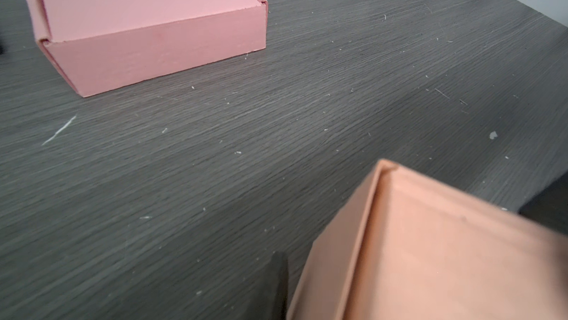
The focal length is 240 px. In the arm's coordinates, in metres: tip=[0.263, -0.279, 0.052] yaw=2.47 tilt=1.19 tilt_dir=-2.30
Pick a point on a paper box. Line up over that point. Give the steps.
Paper box: at (133, 20)
Where the gripper would land: (294, 288)
Offset right in the picture ≈ -0.123 m
Offset up in the picture ≈ 0.139 m
Picture right, in the arm's axes = (cos(yaw), sin(yaw)) = (cos(2.47), sin(2.47)) = (-0.783, 0.622)
Picture up, in the arm's axes = (-sin(yaw), cos(yaw)) = (-0.622, -0.783)
Move = offset right × picture right + offset up × picture up = -0.123 × (-0.783, 0.622) + 0.139 × (-0.622, -0.783) = (0.010, -0.185) m
New position = tip + move = (0.263, -0.279) + (0.010, -0.185) = (0.273, -0.464) m
Distance to move = √(0.010² + (-0.185)²) = 0.185 m
Already lined up (within 0.02 m)? 0.185 ≥ 0.02, so no
